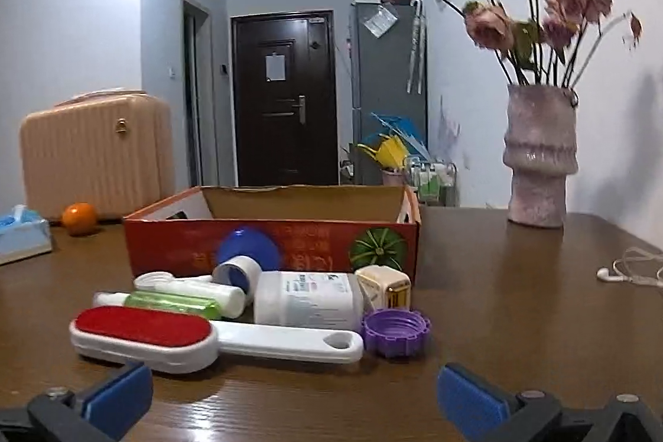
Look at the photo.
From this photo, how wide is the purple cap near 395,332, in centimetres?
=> roughly 5.0 centimetres
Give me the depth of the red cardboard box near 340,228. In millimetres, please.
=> roughly 428 millimetres
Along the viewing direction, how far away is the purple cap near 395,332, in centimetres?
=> roughly 31.6 centimetres
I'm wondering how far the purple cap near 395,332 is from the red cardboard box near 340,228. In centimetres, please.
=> roughly 14.3 centimetres
